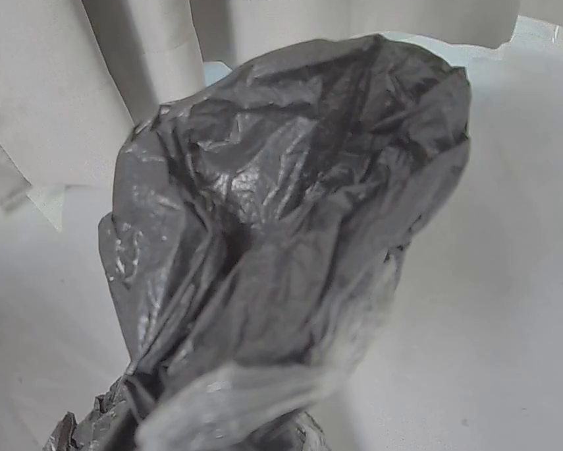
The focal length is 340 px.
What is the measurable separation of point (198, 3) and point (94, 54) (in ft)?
0.534

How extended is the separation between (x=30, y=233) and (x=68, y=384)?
0.427 ft

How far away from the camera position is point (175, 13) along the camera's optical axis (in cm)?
16.8

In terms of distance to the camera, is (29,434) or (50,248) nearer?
(29,434)

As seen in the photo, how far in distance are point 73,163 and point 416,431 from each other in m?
0.248

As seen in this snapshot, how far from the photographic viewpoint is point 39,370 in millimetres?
162

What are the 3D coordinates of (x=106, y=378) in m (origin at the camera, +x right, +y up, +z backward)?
(-0.093, -0.088, -0.166)

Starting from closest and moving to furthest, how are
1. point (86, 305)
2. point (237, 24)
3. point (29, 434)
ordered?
1. point (29, 434)
2. point (86, 305)
3. point (237, 24)

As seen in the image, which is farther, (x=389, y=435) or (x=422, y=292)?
(x=422, y=292)

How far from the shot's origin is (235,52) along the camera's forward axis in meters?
0.288

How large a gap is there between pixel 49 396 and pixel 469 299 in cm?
24.9

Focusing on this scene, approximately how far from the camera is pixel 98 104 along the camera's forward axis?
0.509 ft

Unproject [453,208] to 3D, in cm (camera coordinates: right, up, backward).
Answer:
(12.3, 1.1, -24.2)

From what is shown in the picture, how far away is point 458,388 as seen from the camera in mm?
170

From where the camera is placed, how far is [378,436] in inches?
6.19

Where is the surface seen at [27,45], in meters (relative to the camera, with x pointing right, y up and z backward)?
(-0.117, 0.087, -0.119)

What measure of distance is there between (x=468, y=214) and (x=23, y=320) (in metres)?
0.311

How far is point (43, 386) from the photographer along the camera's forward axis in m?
0.157

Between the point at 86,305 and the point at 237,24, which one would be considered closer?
the point at 86,305

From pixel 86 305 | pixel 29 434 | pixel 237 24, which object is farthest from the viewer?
pixel 237 24

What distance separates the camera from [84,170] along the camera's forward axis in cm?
19.4

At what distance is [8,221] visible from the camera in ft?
0.736

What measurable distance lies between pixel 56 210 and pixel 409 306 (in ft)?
0.850
